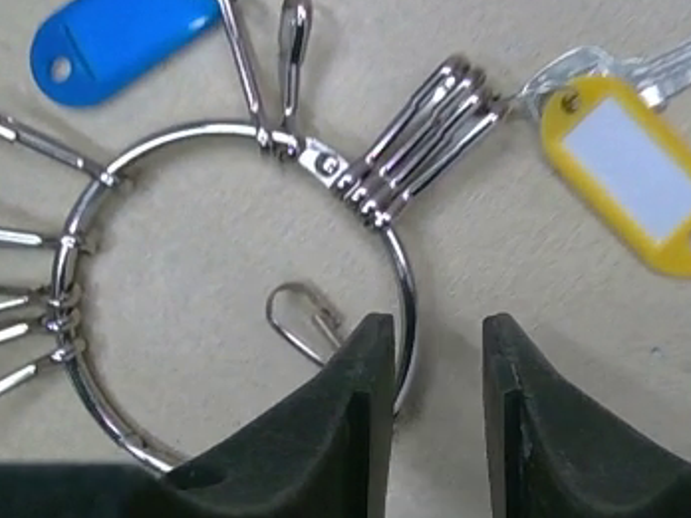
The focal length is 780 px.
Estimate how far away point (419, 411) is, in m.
0.17
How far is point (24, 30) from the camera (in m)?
0.17
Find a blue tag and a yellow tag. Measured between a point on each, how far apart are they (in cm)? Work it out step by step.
Blue tag: at (138, 16), depth ≈ 16.9 cm
Yellow tag: at (618, 155), depth ≈ 16.3 cm
Offset across the image ≈ 10.7 cm
Depth offset = 16.9 - 16.3 = 0.6 cm
Straight-line distance = sqrt(offset across the image^2 + depth offset^2) = sqrt(10.7^2 + 0.6^2) = 10.7 cm
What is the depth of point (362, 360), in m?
0.12
